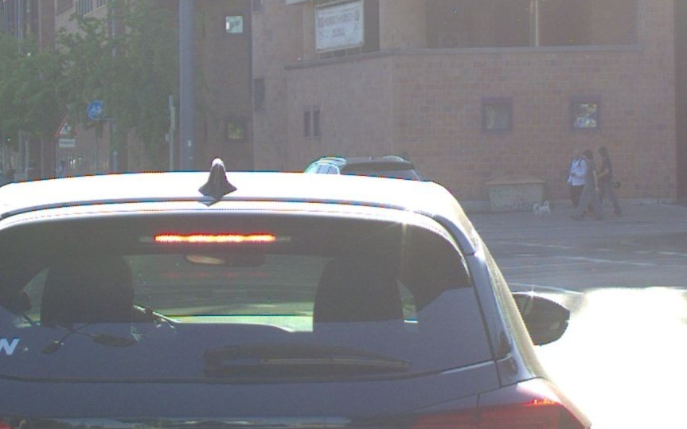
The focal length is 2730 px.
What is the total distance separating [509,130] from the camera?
74.6m

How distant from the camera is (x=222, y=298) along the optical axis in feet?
18.6

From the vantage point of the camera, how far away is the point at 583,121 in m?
74.6

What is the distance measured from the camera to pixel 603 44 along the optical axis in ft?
244

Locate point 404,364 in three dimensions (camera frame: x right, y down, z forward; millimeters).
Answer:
(117, 289, 5311)

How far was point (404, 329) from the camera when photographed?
5610 mm

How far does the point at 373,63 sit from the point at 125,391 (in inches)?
2909

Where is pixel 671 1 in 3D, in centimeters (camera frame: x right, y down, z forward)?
(896, -577, 7433)

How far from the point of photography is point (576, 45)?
74.4m

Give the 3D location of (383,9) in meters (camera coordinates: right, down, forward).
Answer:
(1.14, -5.85, 78.48)

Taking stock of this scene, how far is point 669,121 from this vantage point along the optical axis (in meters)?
74.4

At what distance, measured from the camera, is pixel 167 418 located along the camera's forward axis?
211 inches

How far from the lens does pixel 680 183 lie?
7446cm
